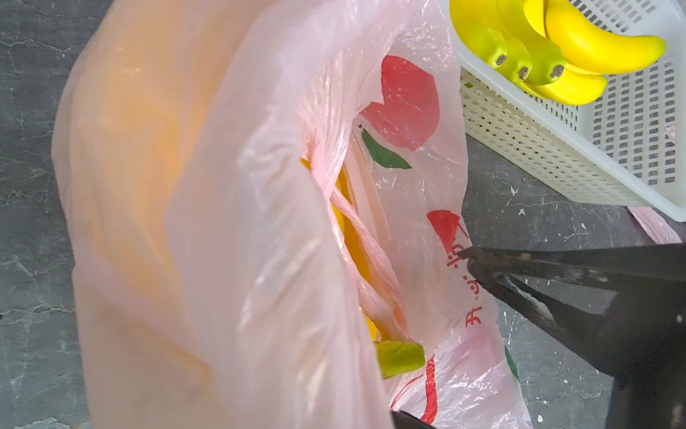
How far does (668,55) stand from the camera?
0.45m

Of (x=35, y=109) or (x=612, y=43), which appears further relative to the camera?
(x=612, y=43)

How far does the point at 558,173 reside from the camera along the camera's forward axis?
39.2 centimetres

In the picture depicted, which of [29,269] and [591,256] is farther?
[29,269]

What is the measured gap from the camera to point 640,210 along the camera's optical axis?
508 millimetres

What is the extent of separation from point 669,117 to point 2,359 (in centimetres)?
63.0

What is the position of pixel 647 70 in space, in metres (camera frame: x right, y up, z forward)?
(0.376, 0.165, 0.462)

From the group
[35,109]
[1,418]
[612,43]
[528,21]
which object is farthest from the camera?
[612,43]

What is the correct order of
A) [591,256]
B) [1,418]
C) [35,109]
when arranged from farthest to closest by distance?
[35,109]
[1,418]
[591,256]

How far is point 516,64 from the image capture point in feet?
0.92

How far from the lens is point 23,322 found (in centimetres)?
20.8

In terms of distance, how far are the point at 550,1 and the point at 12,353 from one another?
511 mm

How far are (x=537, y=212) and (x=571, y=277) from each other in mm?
313

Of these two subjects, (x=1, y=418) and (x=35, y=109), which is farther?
(x=35, y=109)

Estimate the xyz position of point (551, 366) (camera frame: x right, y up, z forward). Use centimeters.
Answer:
(22.5, -15.4, 39.2)

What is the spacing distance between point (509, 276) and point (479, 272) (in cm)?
1.3

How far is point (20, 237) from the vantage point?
215 mm

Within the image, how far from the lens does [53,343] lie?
0.21 meters

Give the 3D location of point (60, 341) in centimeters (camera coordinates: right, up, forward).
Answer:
(-16.9, -7.1, 21.4)

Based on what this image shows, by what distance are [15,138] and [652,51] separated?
1.877 ft

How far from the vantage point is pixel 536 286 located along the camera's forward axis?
0.555 ft

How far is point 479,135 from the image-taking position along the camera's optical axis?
1.250 ft

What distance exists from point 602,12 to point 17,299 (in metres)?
0.63
